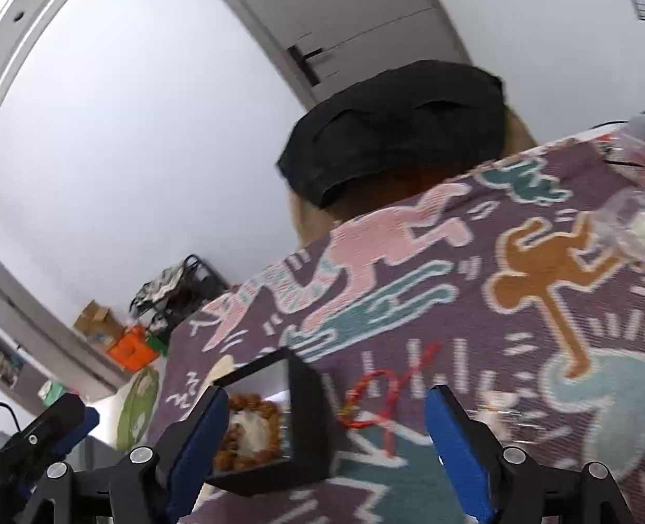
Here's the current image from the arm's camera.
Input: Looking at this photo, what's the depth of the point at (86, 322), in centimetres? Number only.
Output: 204.7
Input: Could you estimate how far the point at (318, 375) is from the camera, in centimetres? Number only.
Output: 30.8
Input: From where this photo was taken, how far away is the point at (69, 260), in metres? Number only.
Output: 1.830
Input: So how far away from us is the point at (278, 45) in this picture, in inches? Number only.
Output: 49.8
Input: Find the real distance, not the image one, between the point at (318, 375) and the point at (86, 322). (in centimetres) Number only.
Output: 259.5
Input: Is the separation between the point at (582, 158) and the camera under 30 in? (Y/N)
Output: Y
